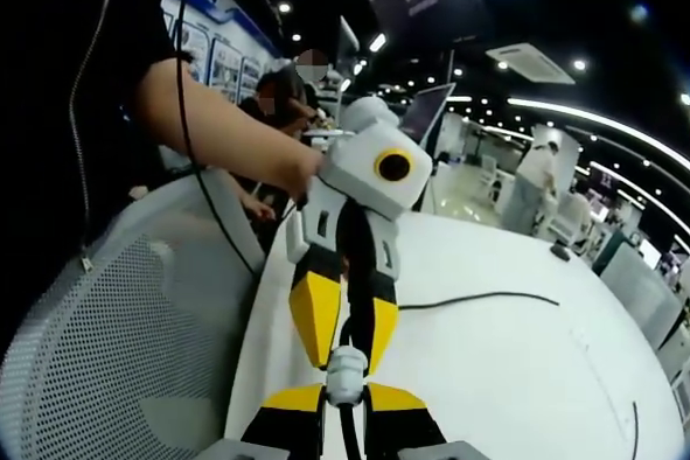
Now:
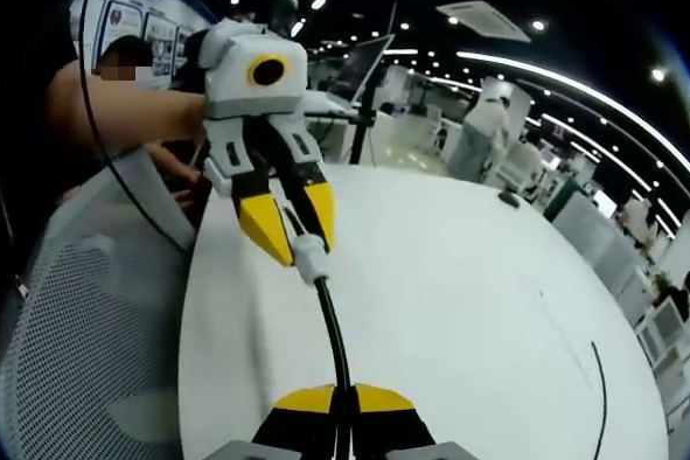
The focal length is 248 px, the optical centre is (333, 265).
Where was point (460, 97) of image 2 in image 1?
[513, 147]
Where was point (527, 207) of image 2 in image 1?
[577, 261]
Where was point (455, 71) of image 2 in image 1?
[508, 120]
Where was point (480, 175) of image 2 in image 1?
[532, 229]
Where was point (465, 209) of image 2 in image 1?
[518, 262]
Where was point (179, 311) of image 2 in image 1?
[240, 329]
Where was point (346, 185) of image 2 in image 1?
[409, 232]
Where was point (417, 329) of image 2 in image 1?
[470, 374]
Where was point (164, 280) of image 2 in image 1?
[229, 298]
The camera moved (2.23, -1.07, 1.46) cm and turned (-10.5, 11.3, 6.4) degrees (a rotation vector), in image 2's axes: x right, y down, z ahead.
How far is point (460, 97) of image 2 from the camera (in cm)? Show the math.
Match in image 1: (513, 147)
Lens distortion: too large to triangulate
Depth by eye ≈ 419.7 cm
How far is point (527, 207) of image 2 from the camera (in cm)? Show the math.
Match in image 1: (577, 261)
Lens distortion: too large to triangulate
Depth by eye ≈ 78.3 cm
